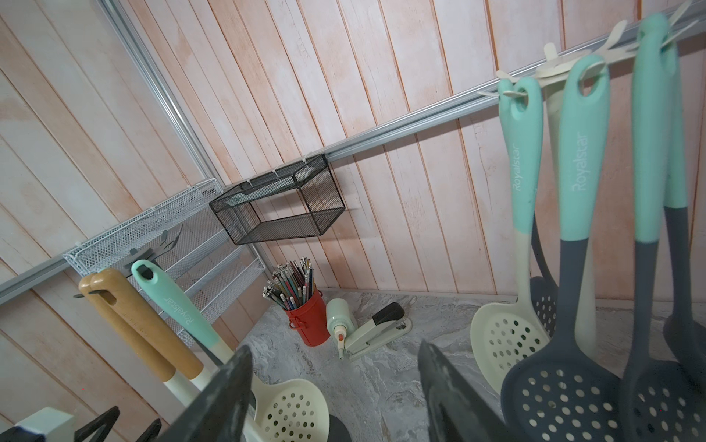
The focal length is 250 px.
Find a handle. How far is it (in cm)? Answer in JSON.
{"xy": [121, 295], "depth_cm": 22.0}
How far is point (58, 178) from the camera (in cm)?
56.7
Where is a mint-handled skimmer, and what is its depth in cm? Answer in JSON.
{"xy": [508, 333], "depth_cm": 29.8}
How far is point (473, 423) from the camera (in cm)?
6.0
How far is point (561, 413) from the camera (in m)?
0.231
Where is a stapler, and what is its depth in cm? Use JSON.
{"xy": [356, 339], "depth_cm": 52.6}
